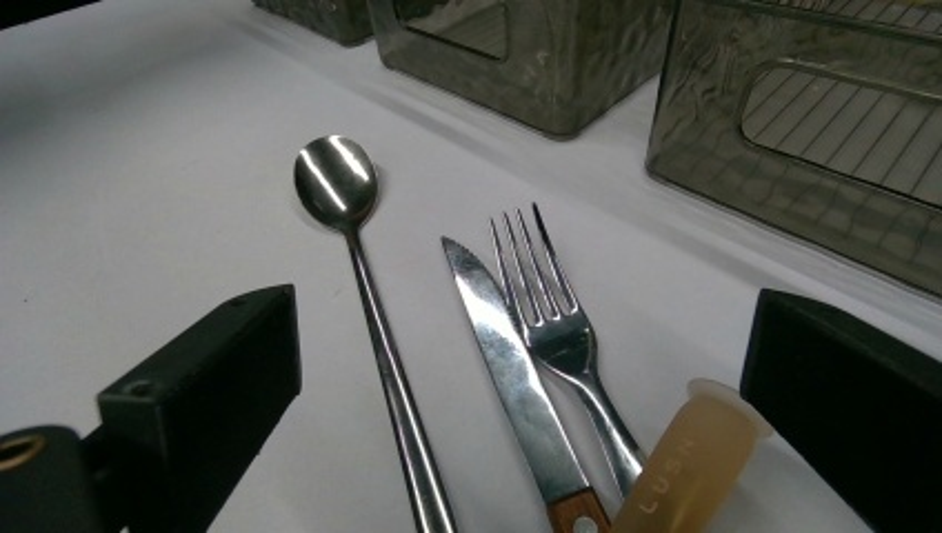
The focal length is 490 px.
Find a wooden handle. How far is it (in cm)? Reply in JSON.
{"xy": [576, 511], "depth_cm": 12.0}
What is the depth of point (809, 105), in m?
0.232
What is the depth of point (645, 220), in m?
0.194
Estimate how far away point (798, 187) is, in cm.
16.8
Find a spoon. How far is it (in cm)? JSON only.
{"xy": [334, 174], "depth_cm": 21.3}
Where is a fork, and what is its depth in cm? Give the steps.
Pixel: (552, 318)
Endpoints: (544, 363), (594, 340)
Size in the image = sqrt((594 - 544)^2 + (363 - 340)^2) = 55 px
True size: about 1.8 cm
Depth = focal length * true size / size in the image = 490 * 1.8 / 55 = 16.0 cm
